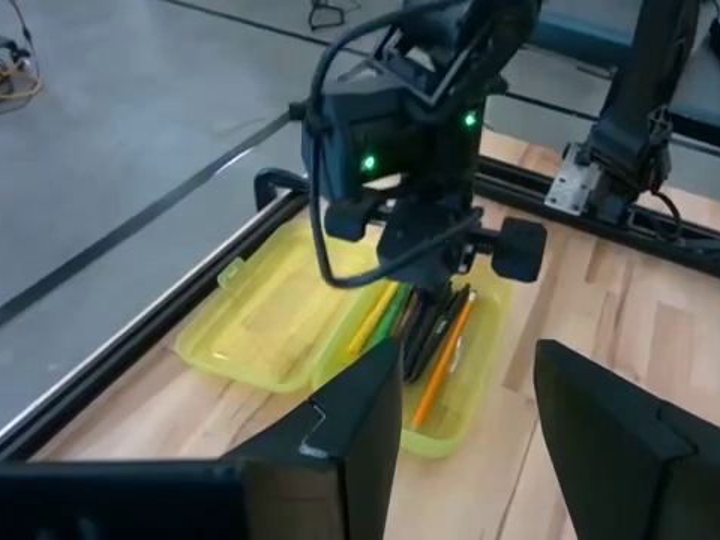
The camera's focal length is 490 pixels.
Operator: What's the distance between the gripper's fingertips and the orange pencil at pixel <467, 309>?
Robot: 0.415 m.
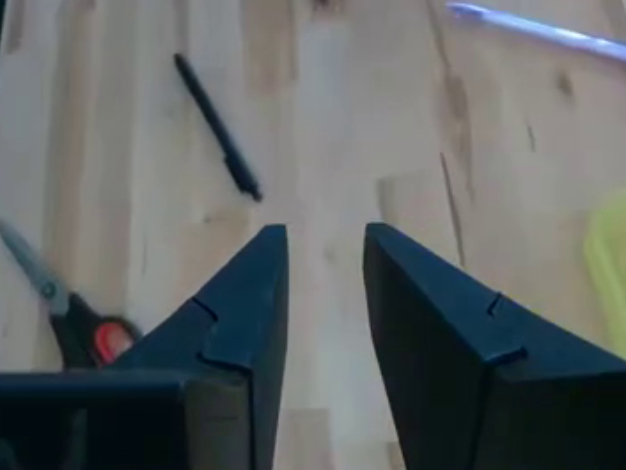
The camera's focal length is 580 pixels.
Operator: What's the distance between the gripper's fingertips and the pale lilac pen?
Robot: 0.330 m.
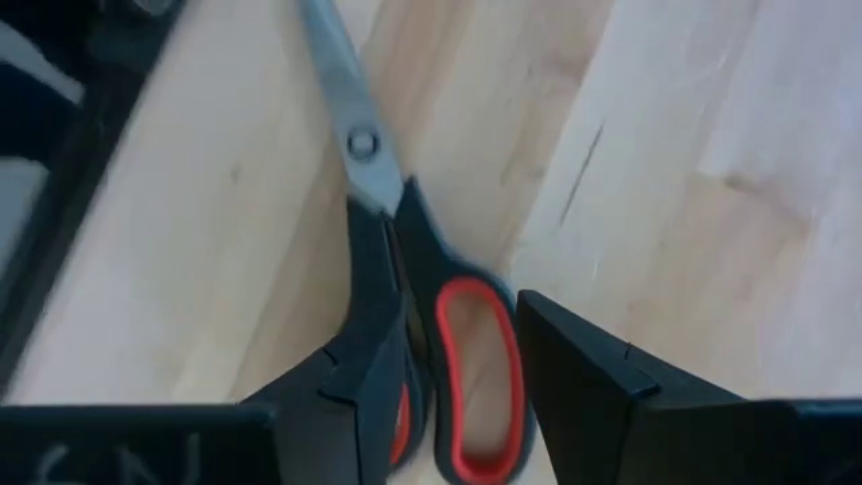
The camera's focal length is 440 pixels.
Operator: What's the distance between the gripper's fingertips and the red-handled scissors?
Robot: 0.050 m.
